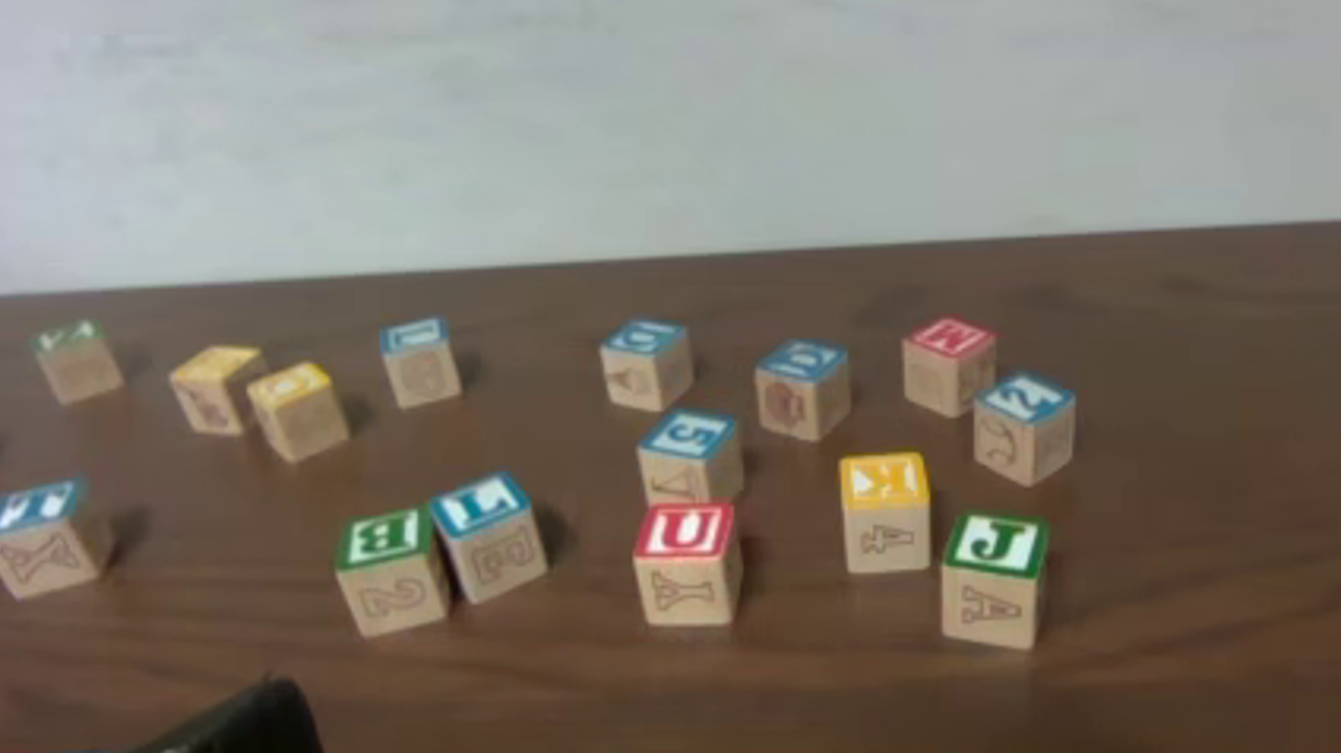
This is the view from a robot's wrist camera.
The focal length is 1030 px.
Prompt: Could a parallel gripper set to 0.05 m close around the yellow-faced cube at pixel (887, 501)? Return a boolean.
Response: true

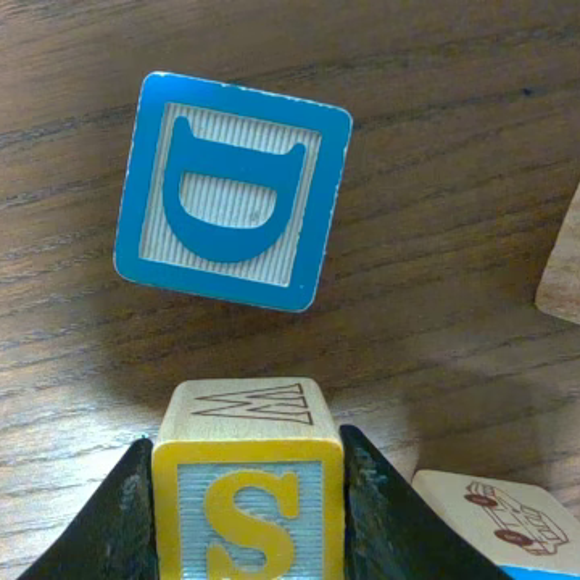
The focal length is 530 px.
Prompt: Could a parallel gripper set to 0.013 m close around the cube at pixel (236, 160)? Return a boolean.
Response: false

